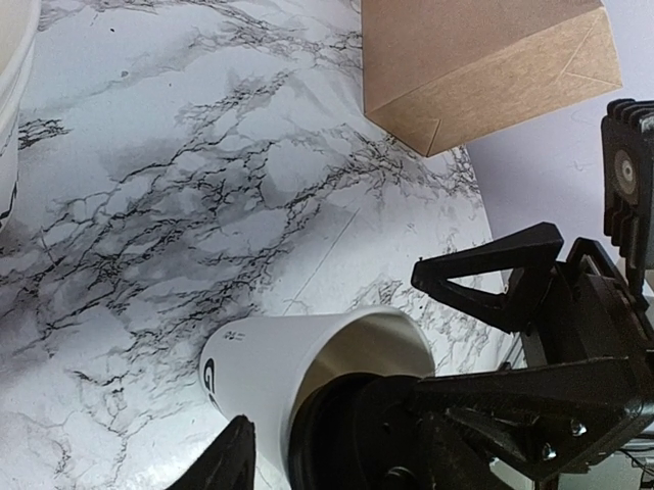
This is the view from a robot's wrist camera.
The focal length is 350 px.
> What's the approach-axis offset to the white cup at (262, 364) from the fingertips?
28 millimetres
> Horizontal alignment with the white cup at (262, 364) requires moving which way, left or right?
left
